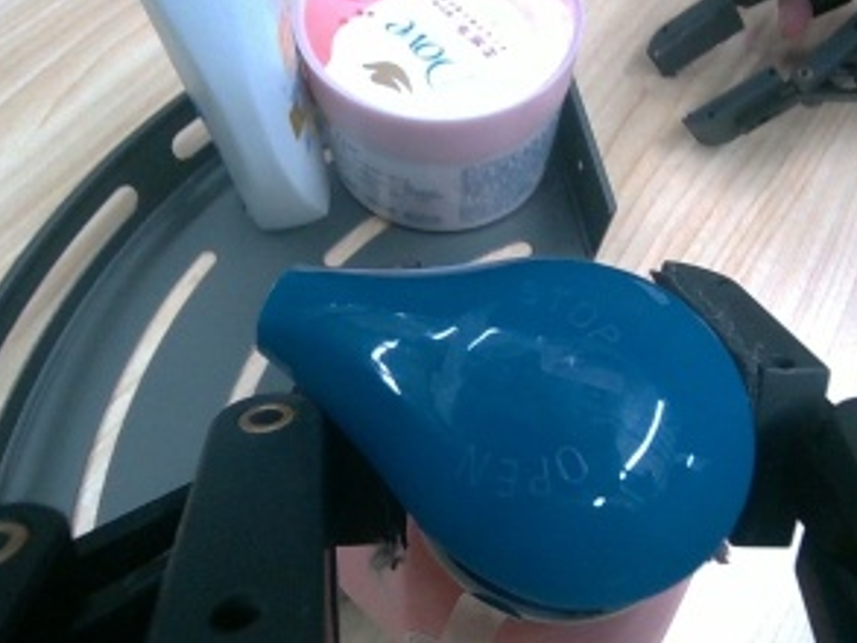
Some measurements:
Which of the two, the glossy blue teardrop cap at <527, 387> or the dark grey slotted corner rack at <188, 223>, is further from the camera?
The dark grey slotted corner rack lies farther out.
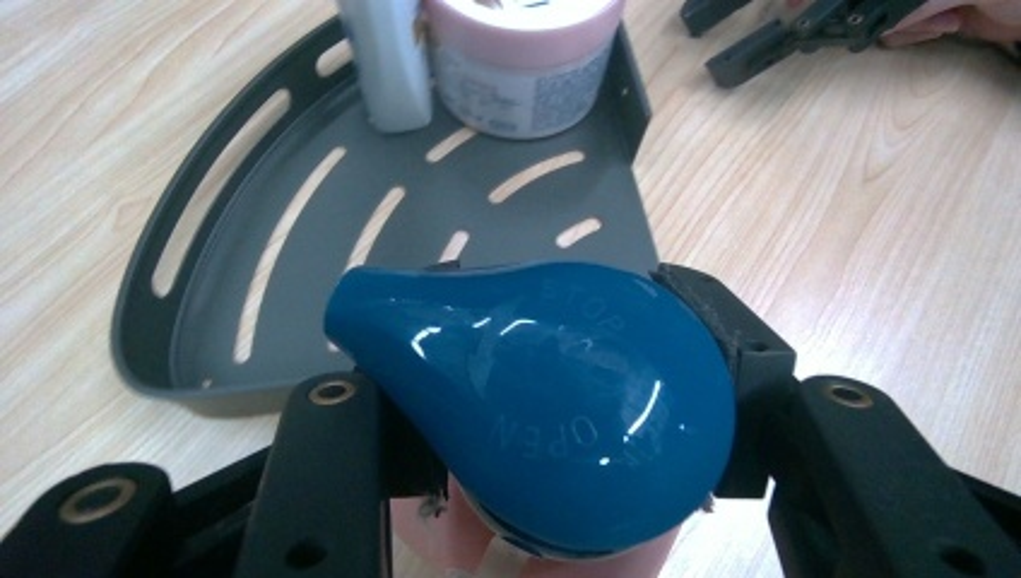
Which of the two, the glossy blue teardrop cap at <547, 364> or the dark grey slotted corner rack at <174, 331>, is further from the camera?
The dark grey slotted corner rack lies farther out.
